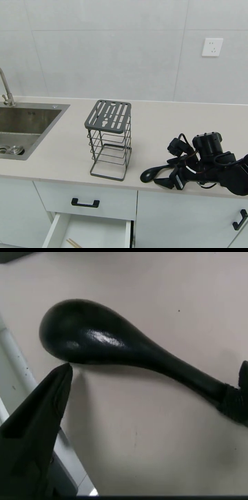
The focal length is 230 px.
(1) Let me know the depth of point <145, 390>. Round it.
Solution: 0.13 metres
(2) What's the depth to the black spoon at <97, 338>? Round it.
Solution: 0.11 metres
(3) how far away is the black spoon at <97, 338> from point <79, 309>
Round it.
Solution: 0.02 metres
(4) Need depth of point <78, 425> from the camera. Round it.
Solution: 0.13 metres
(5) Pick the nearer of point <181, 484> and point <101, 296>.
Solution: Point <181, 484>
